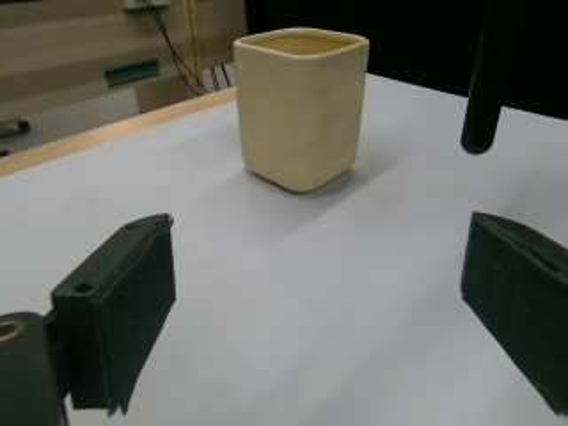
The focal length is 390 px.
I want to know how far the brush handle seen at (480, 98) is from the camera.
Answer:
~192 millimetres
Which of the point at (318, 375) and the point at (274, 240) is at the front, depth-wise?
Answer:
the point at (318, 375)
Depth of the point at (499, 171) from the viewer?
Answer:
~347 millimetres
